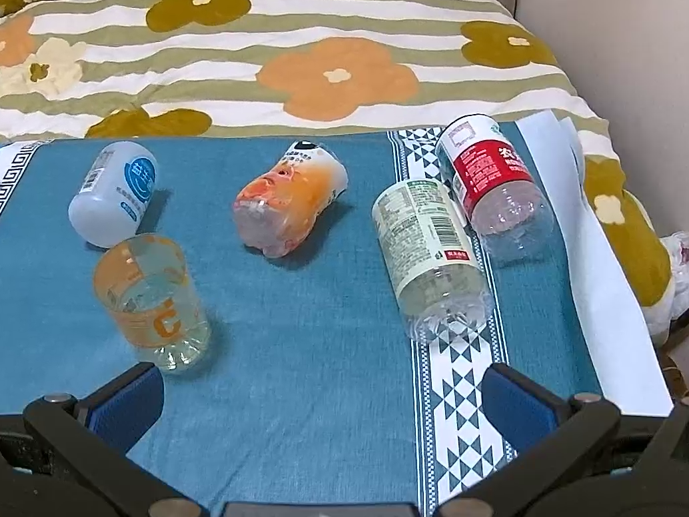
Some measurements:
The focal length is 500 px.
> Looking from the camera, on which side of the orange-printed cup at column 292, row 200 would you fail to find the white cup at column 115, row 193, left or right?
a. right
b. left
a. right
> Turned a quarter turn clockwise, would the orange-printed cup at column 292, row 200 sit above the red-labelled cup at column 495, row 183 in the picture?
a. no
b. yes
b. yes
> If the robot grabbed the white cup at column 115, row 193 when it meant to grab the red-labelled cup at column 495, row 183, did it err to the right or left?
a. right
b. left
b. left
